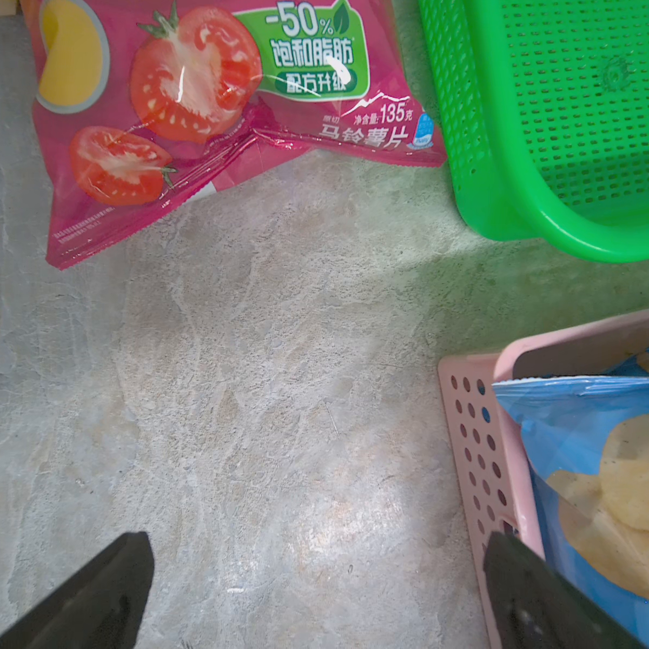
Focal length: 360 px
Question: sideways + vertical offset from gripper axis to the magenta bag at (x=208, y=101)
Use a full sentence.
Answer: In the tool frame, pointing the fingers straight at the magenta bag at (x=208, y=101) calls for a shift of 46 millimetres left and 102 millimetres up.

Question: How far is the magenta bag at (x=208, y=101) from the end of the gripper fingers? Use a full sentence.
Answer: The straight-line distance between the gripper tips and the magenta bag at (x=208, y=101) is 158 millimetres.

